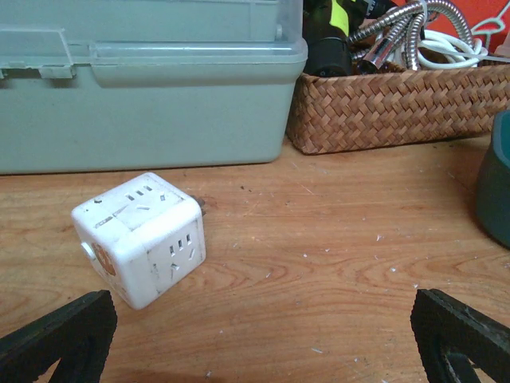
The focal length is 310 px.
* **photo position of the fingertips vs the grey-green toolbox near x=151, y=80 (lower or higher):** Lower
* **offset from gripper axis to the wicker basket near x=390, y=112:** Right: 0.134 m and up: 0.010 m
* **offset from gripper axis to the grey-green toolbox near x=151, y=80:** Left: 0.088 m and up: 0.048 m
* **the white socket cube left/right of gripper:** Left
